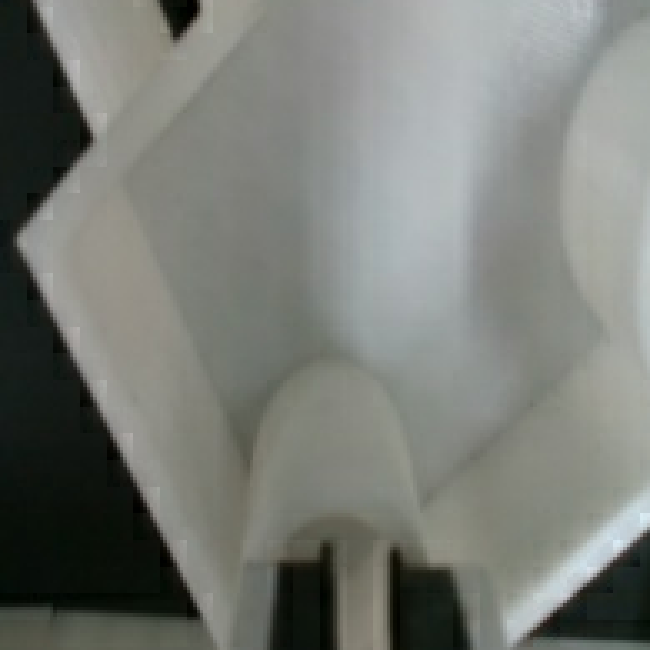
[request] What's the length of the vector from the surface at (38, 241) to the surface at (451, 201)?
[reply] Around 0.069 metres.
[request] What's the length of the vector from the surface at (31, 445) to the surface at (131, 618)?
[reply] Around 0.030 metres.
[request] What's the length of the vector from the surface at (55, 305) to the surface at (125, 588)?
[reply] Around 0.054 metres.
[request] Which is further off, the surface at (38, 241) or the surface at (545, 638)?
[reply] The surface at (545, 638).
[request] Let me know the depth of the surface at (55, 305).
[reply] Around 0.075 metres.
